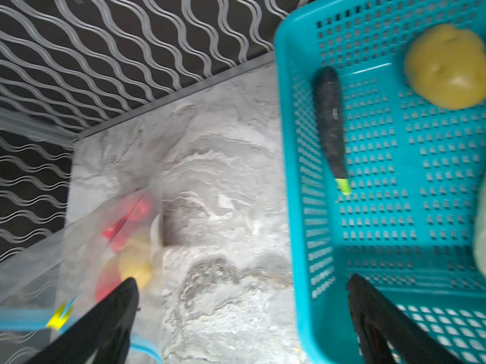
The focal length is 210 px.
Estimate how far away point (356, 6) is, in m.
0.241
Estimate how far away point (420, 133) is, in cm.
26.5
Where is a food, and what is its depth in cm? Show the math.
Pixel: (448, 68)
Edges: (429, 28), (467, 107)
Size in the image = sqrt((467 - 429)^2 + (107 - 28)^2) = 88 px
Actual size ≈ 9.3 cm
Distance = focal length * actual size / size in the image = 210 * 9.3 / 88 = 22.2 cm
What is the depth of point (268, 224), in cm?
32.6
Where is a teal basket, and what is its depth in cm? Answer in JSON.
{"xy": [393, 233], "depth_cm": 25.7}
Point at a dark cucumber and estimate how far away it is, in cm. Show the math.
Pixel: (326, 81)
Edges: (324, 67), (338, 186)
Size in the image = sqrt((338 - 324)^2 + (186 - 67)^2) = 120 px
Actual size ≈ 15.6 cm
Distance = focal length * actual size / size in the image = 210 * 15.6 / 120 = 27.3 cm
